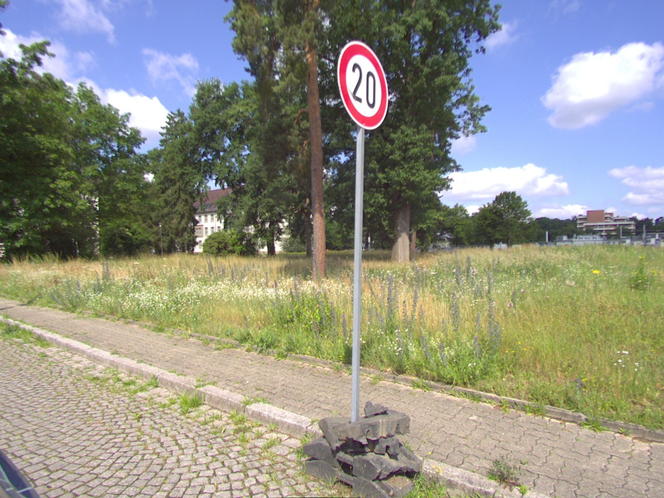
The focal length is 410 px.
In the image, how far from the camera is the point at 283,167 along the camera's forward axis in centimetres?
1697

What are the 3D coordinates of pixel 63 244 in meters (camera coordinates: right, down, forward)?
(-21.07, -0.35, 31.84)

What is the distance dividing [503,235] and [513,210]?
16.1 ft

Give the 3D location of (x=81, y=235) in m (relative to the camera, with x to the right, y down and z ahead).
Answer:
(-20.47, -1.10, 33.28)

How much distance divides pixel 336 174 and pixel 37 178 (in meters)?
22.1

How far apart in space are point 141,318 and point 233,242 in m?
40.9

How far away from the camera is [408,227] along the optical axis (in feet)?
96.9

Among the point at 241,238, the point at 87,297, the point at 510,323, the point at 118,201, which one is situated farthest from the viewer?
the point at 241,238

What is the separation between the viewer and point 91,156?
40868 mm

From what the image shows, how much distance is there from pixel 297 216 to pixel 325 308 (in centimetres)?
4766

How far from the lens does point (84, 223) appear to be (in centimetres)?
2942

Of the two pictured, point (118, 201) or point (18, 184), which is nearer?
point (18, 184)

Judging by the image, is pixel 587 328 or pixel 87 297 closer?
pixel 587 328

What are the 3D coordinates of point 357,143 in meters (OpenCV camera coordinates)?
(0.18, -0.72, 2.90)

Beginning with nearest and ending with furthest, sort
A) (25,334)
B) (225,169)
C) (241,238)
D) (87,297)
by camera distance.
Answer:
(25,334) → (87,297) → (241,238) → (225,169)

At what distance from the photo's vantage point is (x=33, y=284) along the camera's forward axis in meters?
13.4

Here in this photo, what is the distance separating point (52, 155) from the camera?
88.3ft

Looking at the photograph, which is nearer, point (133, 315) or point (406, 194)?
point (133, 315)

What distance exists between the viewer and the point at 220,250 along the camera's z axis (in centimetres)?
4663

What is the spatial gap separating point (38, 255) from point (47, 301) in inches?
693

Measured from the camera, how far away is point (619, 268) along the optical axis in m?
16.0

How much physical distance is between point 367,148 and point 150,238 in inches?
2642

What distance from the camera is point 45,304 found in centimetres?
1148
